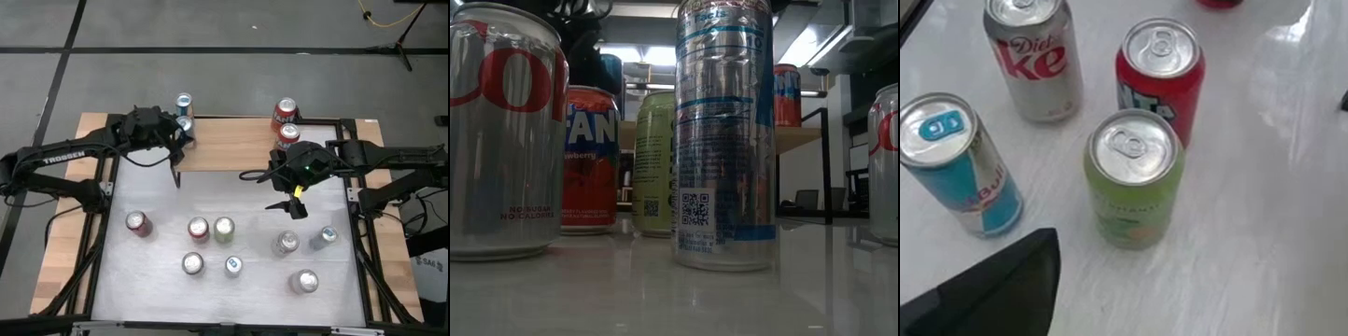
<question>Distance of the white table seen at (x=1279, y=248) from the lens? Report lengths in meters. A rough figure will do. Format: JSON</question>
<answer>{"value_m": 0.39}</answer>
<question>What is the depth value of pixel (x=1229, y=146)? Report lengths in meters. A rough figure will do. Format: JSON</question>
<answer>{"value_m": 0.43}</answer>
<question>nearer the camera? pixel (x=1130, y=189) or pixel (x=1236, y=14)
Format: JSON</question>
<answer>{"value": "pixel (x=1130, y=189)"}</answer>
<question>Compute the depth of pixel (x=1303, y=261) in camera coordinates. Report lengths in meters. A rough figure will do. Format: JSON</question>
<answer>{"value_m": 0.38}</answer>
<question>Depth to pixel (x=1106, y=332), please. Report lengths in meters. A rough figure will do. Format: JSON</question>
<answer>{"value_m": 0.36}</answer>
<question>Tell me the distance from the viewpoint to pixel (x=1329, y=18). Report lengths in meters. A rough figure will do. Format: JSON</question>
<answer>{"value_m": 0.50}</answer>
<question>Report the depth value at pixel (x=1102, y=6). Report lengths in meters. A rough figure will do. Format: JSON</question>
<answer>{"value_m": 0.51}</answer>
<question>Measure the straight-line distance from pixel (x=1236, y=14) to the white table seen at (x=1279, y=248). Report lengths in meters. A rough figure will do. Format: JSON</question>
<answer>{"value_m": 0.27}</answer>
